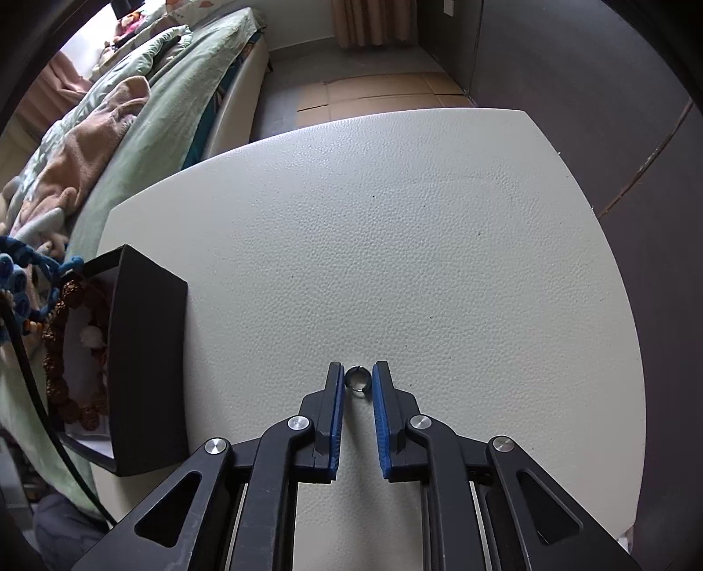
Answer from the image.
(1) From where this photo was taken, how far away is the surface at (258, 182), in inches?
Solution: approximately 6.5 in
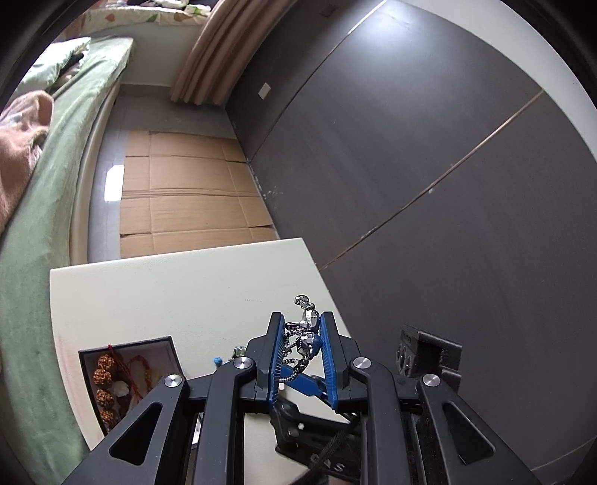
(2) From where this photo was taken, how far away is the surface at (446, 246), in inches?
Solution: approximately 20.9 in
